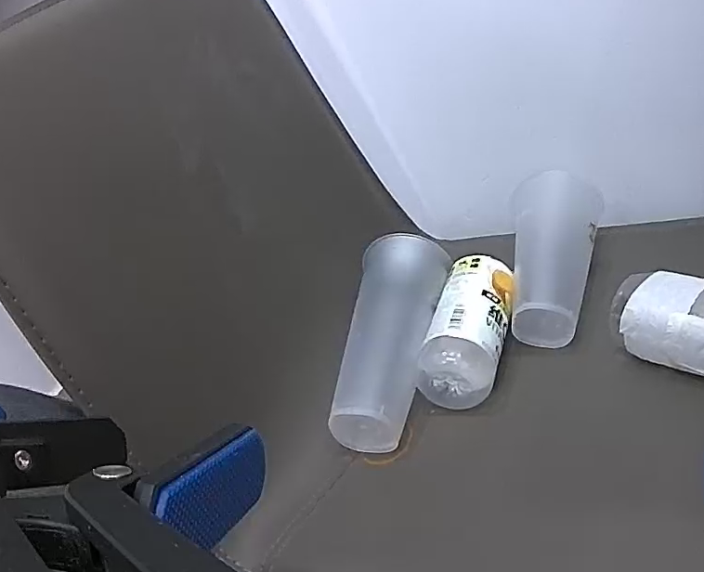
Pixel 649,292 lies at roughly 0.45 metres from the camera.
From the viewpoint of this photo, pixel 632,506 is 0.39 metres away.
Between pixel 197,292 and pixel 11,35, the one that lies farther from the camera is pixel 197,292.
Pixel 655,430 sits 0.43 metres from the camera.
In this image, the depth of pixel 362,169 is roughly 0.67 metres.
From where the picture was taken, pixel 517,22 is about 0.54 metres away.
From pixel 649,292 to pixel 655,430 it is 0.10 metres.
